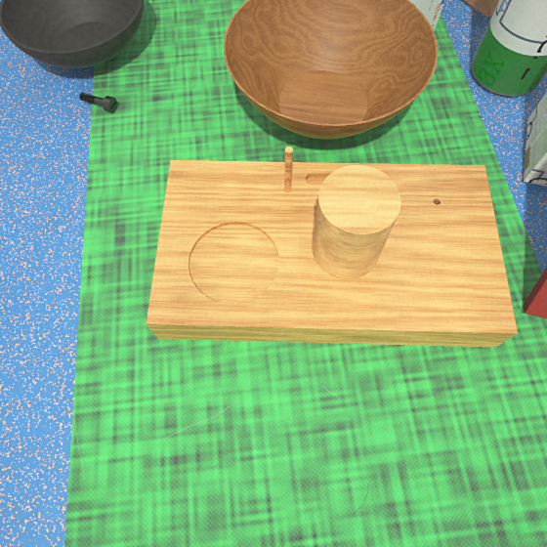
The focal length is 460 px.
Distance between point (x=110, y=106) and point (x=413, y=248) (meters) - 0.239 m
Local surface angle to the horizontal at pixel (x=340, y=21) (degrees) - 55°
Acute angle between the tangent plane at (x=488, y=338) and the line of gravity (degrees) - 0°
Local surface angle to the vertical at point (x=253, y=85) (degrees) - 37°
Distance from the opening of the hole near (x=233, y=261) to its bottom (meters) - 0.003 m
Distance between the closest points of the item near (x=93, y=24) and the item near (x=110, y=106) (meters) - 0.018 m
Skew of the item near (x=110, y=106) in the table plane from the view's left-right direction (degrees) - 20°
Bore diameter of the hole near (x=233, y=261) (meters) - 0.052 m
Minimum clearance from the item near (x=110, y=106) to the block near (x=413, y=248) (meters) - 0.083 m
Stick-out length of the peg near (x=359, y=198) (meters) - 0.051 m
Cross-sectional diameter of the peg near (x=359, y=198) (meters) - 0.039 m
